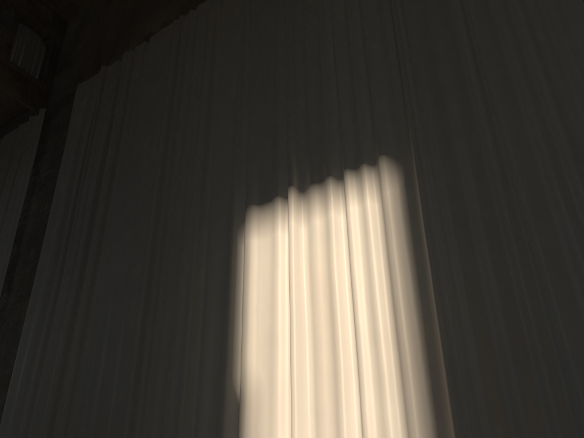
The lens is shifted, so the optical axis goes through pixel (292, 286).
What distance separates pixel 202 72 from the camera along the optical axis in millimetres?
7198

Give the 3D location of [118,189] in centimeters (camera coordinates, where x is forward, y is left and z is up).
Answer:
(737, 254, 144)

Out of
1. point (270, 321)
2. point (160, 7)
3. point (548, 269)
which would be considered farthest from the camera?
point (160, 7)

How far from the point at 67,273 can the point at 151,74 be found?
3.43 metres

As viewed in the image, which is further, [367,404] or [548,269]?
[367,404]

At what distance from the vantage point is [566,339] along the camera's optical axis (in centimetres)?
347

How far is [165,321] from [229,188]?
68.6 inches

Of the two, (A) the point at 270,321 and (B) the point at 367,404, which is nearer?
(B) the point at 367,404

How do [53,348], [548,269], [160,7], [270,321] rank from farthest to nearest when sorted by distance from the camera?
[160,7]
[53,348]
[270,321]
[548,269]

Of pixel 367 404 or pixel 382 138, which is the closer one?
pixel 367 404

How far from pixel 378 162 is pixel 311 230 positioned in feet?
3.05

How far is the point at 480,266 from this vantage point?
394cm

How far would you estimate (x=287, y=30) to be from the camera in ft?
20.9

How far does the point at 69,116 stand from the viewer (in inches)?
376

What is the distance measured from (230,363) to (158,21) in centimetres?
694

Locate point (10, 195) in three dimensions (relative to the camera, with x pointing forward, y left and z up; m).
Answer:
(9.37, 5.26, 1.70)

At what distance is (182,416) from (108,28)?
851 cm

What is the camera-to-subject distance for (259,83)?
20.9 ft

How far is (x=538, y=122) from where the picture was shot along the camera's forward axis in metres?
4.15

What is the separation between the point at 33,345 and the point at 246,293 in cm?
379

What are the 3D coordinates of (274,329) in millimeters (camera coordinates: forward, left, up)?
(4842, 168, -417)

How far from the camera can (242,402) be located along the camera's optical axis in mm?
4693

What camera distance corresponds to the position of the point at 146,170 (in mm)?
7089
